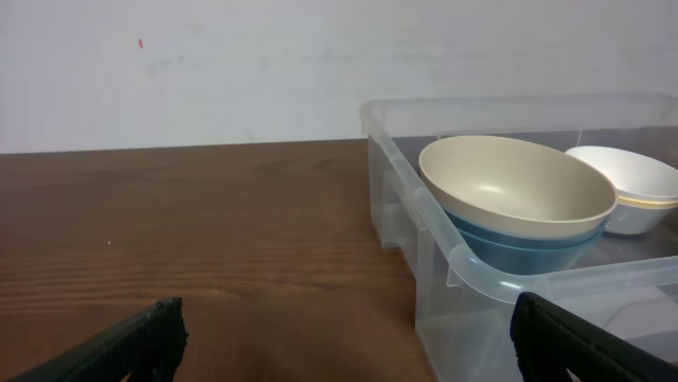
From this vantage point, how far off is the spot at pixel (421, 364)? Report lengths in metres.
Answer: 0.26
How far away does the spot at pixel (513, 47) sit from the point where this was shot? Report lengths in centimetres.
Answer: 59
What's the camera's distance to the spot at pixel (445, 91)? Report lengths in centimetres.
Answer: 61
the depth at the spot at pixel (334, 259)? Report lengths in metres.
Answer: 0.36
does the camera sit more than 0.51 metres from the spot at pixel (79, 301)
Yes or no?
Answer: No.
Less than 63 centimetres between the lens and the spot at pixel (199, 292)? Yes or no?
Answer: Yes.
